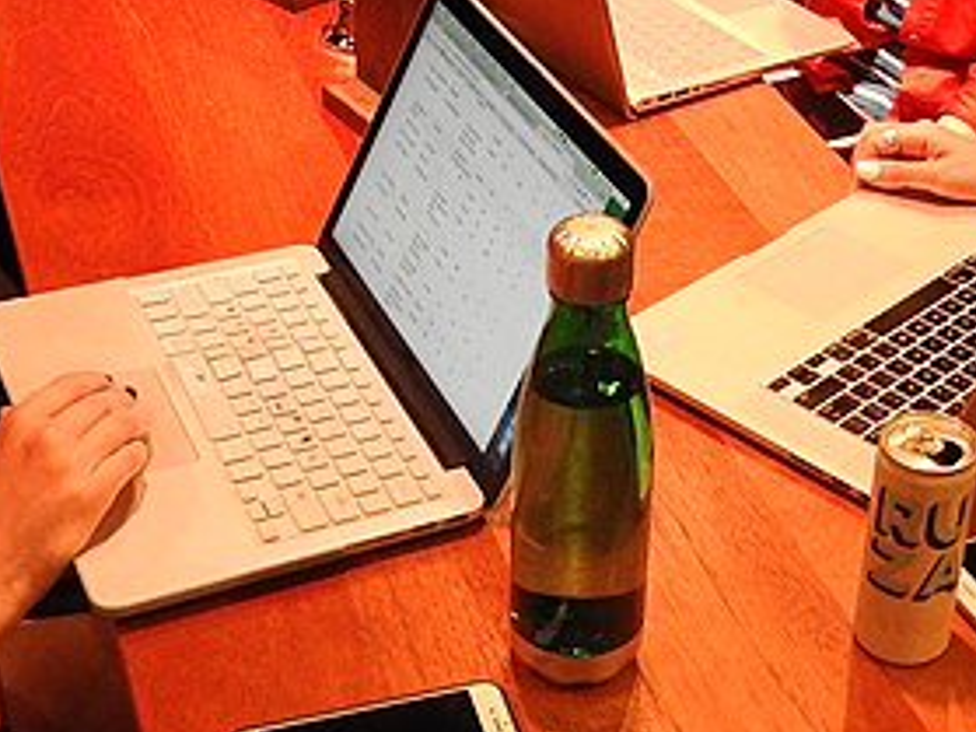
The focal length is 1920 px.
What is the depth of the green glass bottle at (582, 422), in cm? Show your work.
Endpoints: (584, 212), (584, 685)
Physical size ≈ 26.4 cm
Size in pixels = 685 - 212 = 473 px
Distance = focal length × physical size / size in pixels = 1920 × 26.4 / 473 = 107.2 cm
